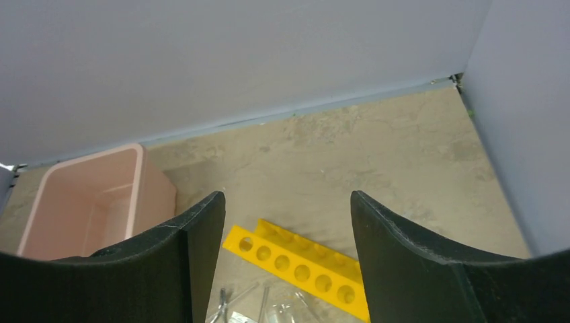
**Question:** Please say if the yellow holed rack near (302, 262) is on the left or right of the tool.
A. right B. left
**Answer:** A

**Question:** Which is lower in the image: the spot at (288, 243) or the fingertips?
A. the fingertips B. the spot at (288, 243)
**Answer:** B

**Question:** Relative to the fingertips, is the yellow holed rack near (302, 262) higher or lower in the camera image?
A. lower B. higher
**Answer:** A

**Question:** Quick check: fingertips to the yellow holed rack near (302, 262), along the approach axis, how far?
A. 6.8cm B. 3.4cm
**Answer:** A

